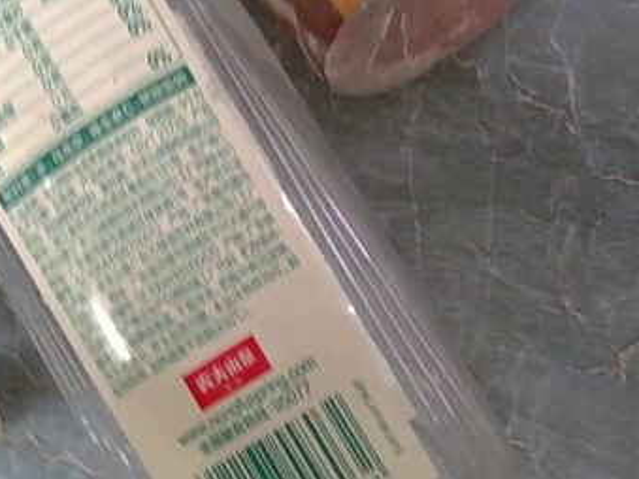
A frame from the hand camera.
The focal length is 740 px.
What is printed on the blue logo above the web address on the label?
The logo above the web address is red, not blue, and it has white Chinese characters on it.
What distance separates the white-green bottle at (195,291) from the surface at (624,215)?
~111 mm.
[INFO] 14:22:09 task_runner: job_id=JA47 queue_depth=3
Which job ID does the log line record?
The log line records job ID JA47.
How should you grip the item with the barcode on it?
Gently around its sides, without crushing the plastic.
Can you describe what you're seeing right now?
A clear plastic bottle with a cream and green label lies on a grey, veined stone-like surface, with part of a shiny pinkish-brown object at the top edge.
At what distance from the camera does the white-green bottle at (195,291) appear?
~109 mm.
